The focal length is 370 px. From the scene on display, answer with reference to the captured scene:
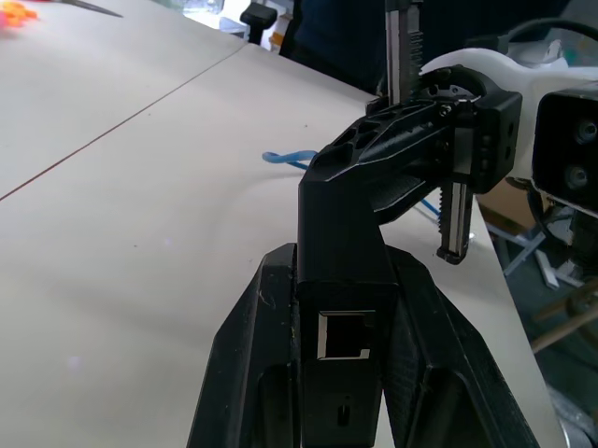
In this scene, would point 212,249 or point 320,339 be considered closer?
point 320,339

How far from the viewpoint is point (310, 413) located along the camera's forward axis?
0.077 meters

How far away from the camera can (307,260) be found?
7.3 centimetres

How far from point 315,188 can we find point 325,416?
0.053 meters

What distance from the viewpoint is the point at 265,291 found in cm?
6.9

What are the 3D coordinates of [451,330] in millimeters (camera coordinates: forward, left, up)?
(62, -26, -18)

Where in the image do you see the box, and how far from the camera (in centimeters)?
(338, 272), 7.0 centimeters

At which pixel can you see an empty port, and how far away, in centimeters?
(347, 336), 7.2 centimeters

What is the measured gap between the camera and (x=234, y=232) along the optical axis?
0.867 ft

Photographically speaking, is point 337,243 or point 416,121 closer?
point 337,243

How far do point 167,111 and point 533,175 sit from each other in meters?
0.329

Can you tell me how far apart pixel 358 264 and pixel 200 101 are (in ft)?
1.247

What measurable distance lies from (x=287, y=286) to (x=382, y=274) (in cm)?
1.8

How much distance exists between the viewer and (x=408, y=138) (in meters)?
0.128

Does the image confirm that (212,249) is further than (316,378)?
Yes

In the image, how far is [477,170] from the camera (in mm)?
143

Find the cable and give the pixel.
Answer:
(287,159)

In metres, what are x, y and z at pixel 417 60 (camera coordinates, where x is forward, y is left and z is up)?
(0.151, -0.049, 0.068)

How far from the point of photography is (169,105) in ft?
1.225

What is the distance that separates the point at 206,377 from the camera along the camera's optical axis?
0.196 feet
